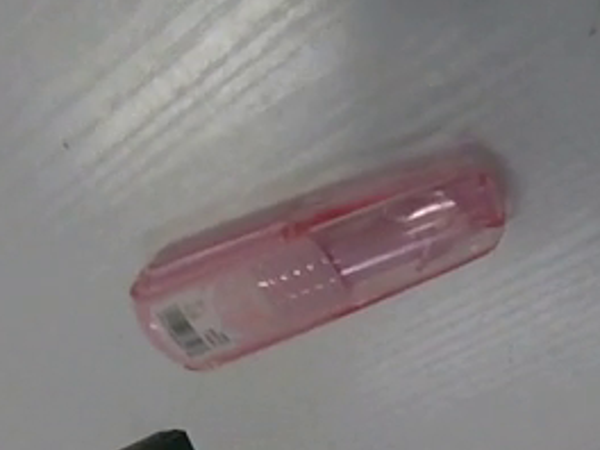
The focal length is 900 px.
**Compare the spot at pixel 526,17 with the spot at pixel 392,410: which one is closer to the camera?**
spot at pixel 526,17

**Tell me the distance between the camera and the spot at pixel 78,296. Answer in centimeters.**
22

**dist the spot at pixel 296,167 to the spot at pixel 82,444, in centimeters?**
11

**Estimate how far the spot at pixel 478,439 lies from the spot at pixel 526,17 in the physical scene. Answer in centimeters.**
10

